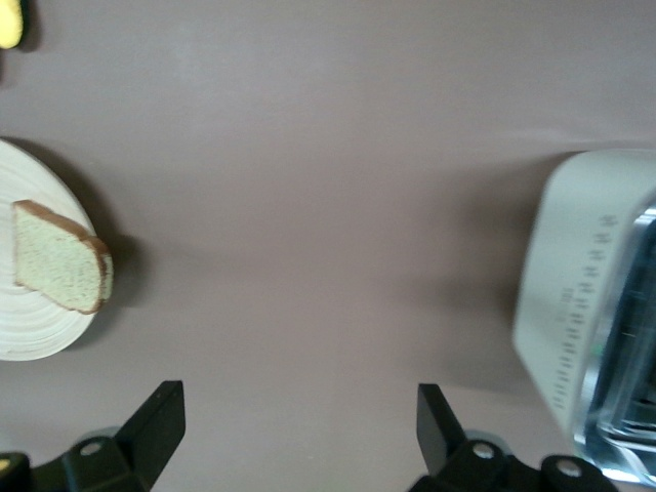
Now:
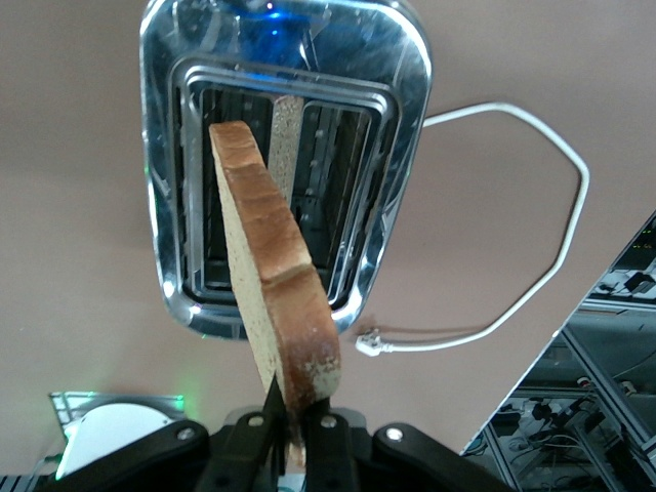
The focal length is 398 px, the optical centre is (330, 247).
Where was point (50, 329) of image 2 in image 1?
[335, 460]
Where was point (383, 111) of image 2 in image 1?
out of view
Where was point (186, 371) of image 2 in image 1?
out of view
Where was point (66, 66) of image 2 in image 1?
[422, 234]
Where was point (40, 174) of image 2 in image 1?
[375, 318]
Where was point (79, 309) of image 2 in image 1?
[367, 441]
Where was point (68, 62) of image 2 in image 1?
[425, 231]
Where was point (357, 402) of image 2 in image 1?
out of view
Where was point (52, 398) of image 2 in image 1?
out of view
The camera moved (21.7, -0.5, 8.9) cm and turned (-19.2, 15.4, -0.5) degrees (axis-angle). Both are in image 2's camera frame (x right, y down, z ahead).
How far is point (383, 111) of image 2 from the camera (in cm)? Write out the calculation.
Same point in image 1: out of view, so can't triangulate
Estimated depth ≈ 21.4 cm
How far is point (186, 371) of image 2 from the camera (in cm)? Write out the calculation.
Same point in image 1: out of view, so can't triangulate
Estimated depth ≈ 59.5 cm
